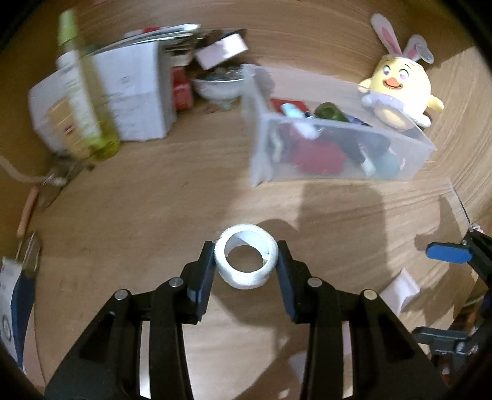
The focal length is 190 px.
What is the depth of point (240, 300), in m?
0.123
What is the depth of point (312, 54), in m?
0.289
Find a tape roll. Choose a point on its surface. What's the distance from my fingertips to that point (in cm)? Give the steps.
Where the fingertips would meet: at (245, 248), depth ≈ 13.1 cm
Tape roll: at (251, 235), depth ≈ 11.8 cm
Forward = object depth − fingertip depth = 11.8 − 13.1 = -1.3 cm
Right of the fingertips ≈ 0.4 cm
Down from the fingertips ≈ -1.2 cm
Total distance = √(forward² + right² + down²) = √((-1.3)² + 0.4² + (-1.2)²) = 1.8 cm
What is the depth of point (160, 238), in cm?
14.7
